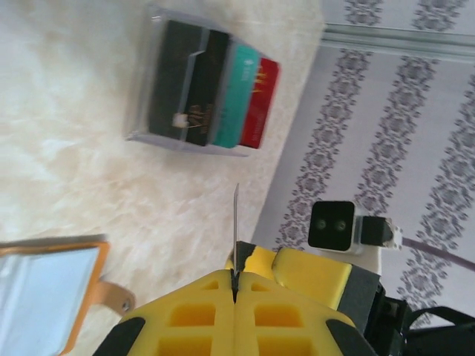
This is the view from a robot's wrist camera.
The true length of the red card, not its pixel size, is 0.085 m.
